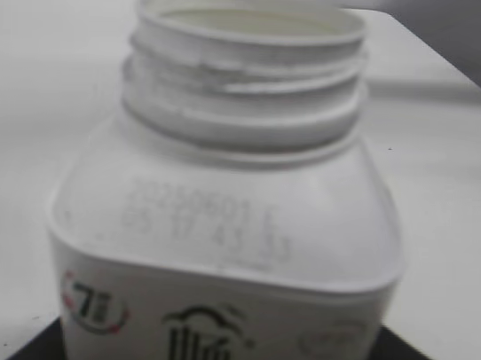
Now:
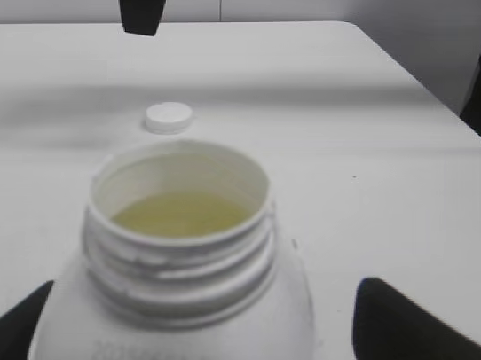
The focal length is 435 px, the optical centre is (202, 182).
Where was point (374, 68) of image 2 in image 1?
[412, 54]
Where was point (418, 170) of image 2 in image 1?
[459, 150]
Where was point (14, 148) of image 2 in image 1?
[33, 97]
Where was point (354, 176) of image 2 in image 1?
[390, 150]
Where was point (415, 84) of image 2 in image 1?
[455, 72]
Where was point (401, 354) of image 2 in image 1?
on the gripper
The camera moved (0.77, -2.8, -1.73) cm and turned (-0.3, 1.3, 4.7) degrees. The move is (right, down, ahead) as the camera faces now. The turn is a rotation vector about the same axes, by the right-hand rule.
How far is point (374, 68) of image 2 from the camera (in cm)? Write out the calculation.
In image 1: (412, 54)
Lens distortion: small
Corrected for the turn = (412, 54) rotated by (0.3, -1.3, -4.7) degrees = (389, 37)
Parallax in y = 37 − 68 = -31 px
Pixels from centre = 37 − 182 = -145 px
Depth = (focal length × move down − pixels from centre × move ahead) / parallax = (435 × (-2.8) − (-145) × (-1.73)) / (-31) = (-1218 − 250.85) / (-31) = -1468.85 / (-31) = 47.4 cm
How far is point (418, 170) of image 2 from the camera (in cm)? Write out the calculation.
In image 1: (459, 150)
Lens distortion: small
Corrected for the turn = (459, 150) rotated by (0.3, -1.3, -4.7) degrees = (442, 128)
Parallax in y = 128 − 170 = -42 px
Pixels from centre = 128 − 182 = -54 px
Depth = (focal length × move down − pixels from centre × move ahead) / parallax = (435 × (-2.8) − (-54) × (-1.73)) / (-42) = (-1218 − 93.42) / (-42) = -1311.42 / (-42) = 31.2 cm
